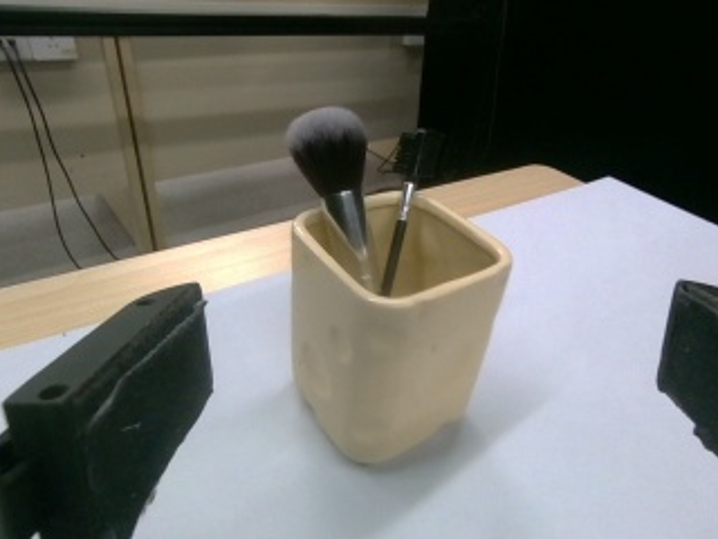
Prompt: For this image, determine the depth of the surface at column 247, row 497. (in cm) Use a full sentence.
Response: Measured from the camera, the surface at column 247, row 497 is 22.8 centimeters away.

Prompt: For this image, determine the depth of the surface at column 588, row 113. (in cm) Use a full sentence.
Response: Measured from the camera, the surface at column 588, row 113 is 113.5 centimeters away.

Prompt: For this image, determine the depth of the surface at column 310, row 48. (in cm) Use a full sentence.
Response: Measured from the camera, the surface at column 310, row 48 is 150.1 centimeters away.

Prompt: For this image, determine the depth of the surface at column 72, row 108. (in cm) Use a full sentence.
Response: Measured from the camera, the surface at column 72, row 108 is 119.9 centimeters away.

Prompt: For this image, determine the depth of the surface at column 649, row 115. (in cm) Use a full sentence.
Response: Measured from the camera, the surface at column 649, row 115 is 100.8 centimeters away.

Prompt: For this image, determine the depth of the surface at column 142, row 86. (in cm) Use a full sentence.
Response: Measured from the camera, the surface at column 142, row 86 is 128.4 centimeters away.

